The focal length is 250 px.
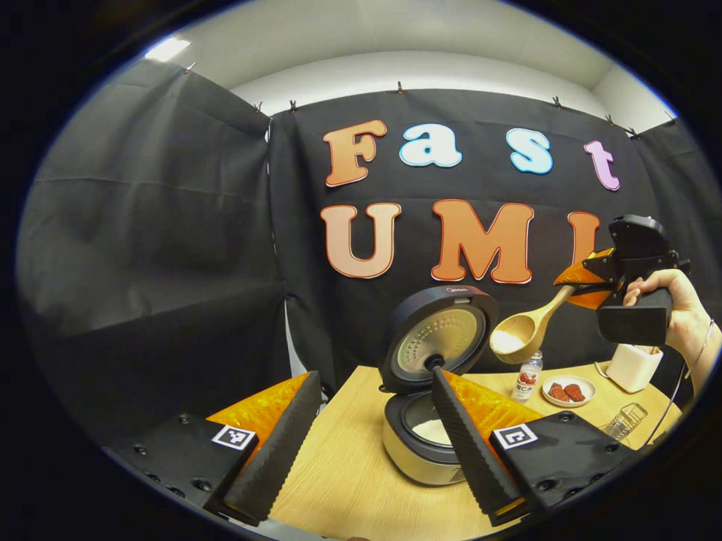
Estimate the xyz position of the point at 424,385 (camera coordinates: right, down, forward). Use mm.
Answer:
(122, 257, 409)

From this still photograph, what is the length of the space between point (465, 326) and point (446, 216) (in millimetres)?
478

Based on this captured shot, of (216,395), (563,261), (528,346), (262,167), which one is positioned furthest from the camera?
(262,167)

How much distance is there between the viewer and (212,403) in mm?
543

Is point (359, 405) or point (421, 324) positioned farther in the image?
point (359, 405)

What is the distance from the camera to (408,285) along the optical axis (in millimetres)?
815

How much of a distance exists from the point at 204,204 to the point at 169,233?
0.563ft

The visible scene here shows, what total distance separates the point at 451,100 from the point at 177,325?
1.29 metres

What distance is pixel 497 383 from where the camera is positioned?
62.1 cm

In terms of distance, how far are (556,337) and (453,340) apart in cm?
62.3

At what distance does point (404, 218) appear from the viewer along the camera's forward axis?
78.7cm

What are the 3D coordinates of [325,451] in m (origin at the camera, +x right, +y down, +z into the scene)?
(-0.085, 0.450, 0.382)

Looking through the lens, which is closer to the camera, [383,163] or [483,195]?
[483,195]

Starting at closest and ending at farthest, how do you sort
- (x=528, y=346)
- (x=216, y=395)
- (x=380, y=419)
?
(x=528, y=346), (x=380, y=419), (x=216, y=395)

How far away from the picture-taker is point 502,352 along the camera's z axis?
10.26 inches

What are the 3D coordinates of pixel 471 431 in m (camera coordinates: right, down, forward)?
(0.045, 0.076, 0.070)

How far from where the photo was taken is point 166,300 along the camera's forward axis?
0.46 metres

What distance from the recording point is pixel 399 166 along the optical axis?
77.7 cm

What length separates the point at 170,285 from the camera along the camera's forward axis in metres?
0.48

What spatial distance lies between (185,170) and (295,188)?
47.7 centimetres

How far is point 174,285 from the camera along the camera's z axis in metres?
0.50

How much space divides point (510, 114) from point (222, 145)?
1.11 metres
